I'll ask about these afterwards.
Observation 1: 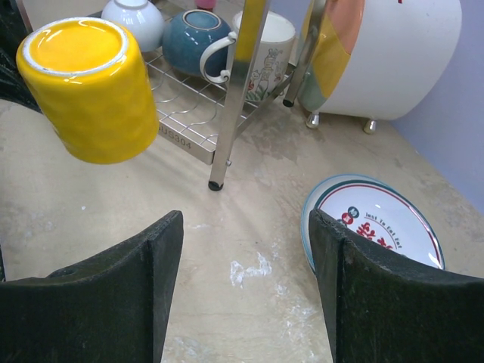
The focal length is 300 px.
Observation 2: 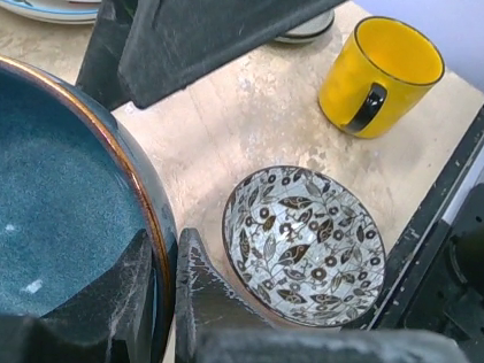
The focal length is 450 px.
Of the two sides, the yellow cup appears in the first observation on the left.
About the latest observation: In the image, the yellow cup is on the right.
